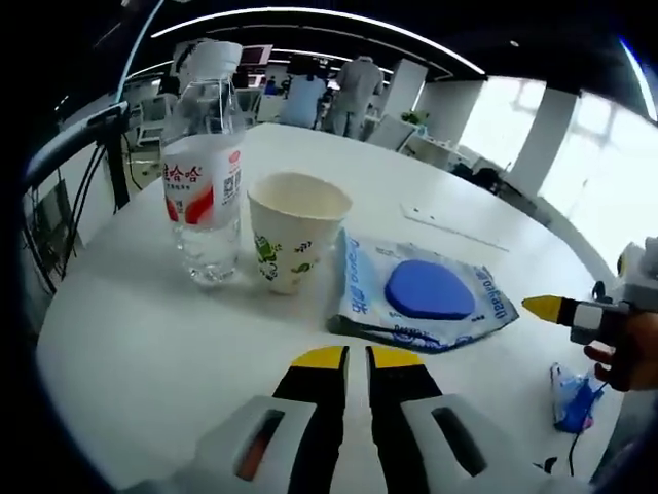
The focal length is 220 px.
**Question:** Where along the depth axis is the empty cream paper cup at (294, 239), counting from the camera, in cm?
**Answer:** 13.4 centimeters

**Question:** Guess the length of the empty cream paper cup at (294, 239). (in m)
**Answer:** 0.089 meters

